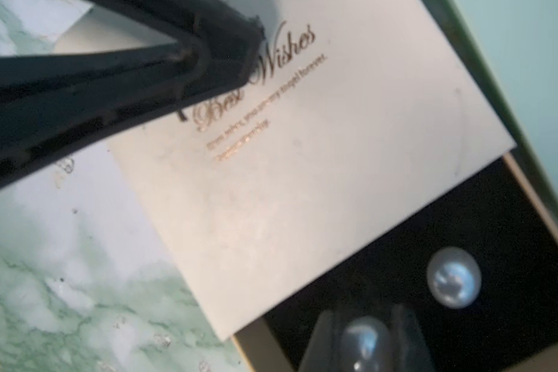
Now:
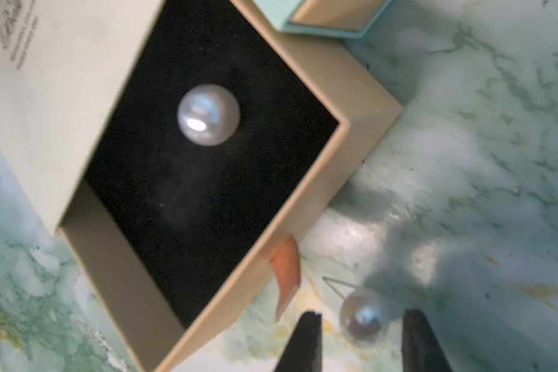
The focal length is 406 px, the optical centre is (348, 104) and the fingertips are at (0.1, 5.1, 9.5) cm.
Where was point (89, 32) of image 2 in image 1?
[351, 172]
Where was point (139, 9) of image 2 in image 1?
[430, 179]
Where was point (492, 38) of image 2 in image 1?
out of view
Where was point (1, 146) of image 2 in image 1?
[160, 224]
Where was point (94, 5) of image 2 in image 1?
[368, 150]
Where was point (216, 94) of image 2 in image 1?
[470, 265]
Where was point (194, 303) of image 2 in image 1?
out of view
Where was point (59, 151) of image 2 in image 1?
[264, 264]
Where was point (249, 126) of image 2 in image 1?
[481, 293]
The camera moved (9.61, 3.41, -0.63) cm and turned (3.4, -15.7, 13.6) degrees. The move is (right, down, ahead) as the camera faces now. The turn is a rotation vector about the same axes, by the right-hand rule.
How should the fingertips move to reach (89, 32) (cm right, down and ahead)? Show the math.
In image 1: (351, 172)
Lens distortion: small
Corrected for the turn = (351, 172) rotated by (-3.4, 15.7, -13.6) degrees = (485, 184)
Shift in x = 485 - 89 = 396 px
Pixels from centre = 485 - 348 = 137 px
Depth = (focal length * move right - pixels from centre * move ahead) / shift = (406 * 9.61 - 137 * (-0.63)) / 396 = (3901.66 - (-86.31)) / 396 = 3987.97 / 396 = 10.1 cm
Right of the camera = (x - centre x) * depth / focal length = (89 - 348) * 10.1 / 406 = -6.4 cm
Down from the camera = (y - centre y) * depth / focal length = (32 - 104) * 10.1 / 406 = -1.8 cm
From the fingertips = (right, down, depth) - fingertips = (-6.4, -1.8, 10.1) - (0.1, 5.1, 9.5) = (-6.5, -6.9, 0.6) cm
Is that point where the fingertips would close? no
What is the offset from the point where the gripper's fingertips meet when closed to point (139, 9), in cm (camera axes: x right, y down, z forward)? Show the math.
In image 1: (430, 179)
Lens distortion: small
Corrected for the turn = (430, 179) rotated by (-3.4, 15.7, -13.6) degrees = (578, 175)
Shift in x = 578 - 139 = 439 px
Pixels from centre = 578 - 348 = 230 px
Depth = (focal length * move right - pixels from centre * move ahead) / shift = (406 * 9.61 - 230 * (-0.63)) / 439 = (3901.66 - (-144.9)) / 439 = 4046.56 / 439 = 9.2 cm
Right of the camera ~ -4.8 cm
Down from the camera ~ -2.0 cm
From the fingertips = (right, down, depth) - fingertips = (-4.8, -2.0, 9.2) - (0.1, 5.1, 9.5) = (-4.9, -7.1, -0.3) cm
Is that point where the fingertips would close? no
